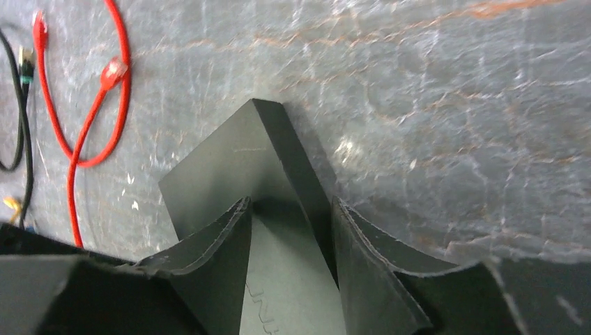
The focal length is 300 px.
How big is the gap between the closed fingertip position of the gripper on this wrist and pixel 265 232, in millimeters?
20

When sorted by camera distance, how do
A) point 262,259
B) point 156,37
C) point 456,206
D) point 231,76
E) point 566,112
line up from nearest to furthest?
point 566,112, point 456,206, point 262,259, point 231,76, point 156,37

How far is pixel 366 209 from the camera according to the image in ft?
0.48

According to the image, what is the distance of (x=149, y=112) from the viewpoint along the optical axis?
0.24 m

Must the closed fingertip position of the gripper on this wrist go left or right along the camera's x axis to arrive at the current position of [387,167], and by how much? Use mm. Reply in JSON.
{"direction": "right", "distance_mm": 44}

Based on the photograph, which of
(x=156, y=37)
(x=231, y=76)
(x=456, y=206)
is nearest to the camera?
(x=456, y=206)

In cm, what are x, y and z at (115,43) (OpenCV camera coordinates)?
(-15.9, -11.1, 26.5)

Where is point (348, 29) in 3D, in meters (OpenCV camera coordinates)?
(0.026, -0.067, 0.144)

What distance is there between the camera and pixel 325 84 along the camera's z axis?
154 millimetres

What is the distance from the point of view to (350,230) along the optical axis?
10.0 cm

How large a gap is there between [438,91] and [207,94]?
14.4 cm

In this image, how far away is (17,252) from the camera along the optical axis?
0.448 ft

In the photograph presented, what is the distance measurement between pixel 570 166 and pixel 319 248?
0.10 metres

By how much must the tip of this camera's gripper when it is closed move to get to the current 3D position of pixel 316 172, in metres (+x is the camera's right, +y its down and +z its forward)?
(0.013, -0.015, 0.012)

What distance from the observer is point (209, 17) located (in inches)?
7.74

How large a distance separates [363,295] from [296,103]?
110mm

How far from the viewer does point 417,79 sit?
129 mm

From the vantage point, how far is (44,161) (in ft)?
1.28

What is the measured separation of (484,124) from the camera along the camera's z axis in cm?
11.7

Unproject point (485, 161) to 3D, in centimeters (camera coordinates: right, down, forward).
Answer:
(7.5, -0.3, 11.8)

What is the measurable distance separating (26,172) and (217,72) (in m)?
0.39

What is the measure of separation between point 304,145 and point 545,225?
0.11 meters

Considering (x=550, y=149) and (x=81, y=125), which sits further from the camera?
(x=81, y=125)

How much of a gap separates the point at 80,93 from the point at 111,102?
0.222 ft

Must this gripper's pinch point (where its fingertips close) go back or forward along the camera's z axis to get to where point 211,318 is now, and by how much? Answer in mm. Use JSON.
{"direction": "back", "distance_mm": 73}

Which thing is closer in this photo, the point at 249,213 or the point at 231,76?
the point at 249,213

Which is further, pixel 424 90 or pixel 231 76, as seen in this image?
pixel 231 76
